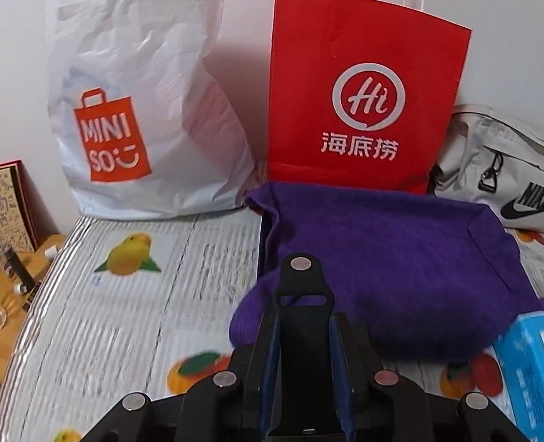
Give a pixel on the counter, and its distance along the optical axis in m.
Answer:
(152, 296), 0.284 m

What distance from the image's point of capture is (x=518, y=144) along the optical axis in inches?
12.76

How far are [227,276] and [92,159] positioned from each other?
20.0cm

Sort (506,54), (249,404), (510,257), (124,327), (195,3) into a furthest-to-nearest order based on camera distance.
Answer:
(506,54) → (510,257) → (124,327) → (195,3) → (249,404)

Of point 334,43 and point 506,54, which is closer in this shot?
point 334,43

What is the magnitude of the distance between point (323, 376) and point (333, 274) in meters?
0.211

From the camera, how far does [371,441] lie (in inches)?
2.27

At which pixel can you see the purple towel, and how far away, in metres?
[385, 257], 0.332 metres

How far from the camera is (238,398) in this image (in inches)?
2.80

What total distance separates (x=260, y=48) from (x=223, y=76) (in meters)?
0.070

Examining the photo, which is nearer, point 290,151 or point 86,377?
point 86,377

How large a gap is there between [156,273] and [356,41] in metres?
0.329

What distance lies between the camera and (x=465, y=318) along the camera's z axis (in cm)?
26.2

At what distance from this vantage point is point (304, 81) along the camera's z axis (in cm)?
30.9

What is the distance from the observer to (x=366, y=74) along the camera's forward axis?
0.964ft

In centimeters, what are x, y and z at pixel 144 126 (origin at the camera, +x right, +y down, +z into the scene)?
(-12.1, -8.9, 25.5)

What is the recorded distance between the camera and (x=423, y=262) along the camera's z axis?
1.073ft

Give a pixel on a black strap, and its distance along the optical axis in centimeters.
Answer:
[303, 296], 12.7 centimeters

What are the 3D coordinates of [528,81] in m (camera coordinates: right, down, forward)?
(0.466, -0.282, 0.360)

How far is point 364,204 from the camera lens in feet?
1.241
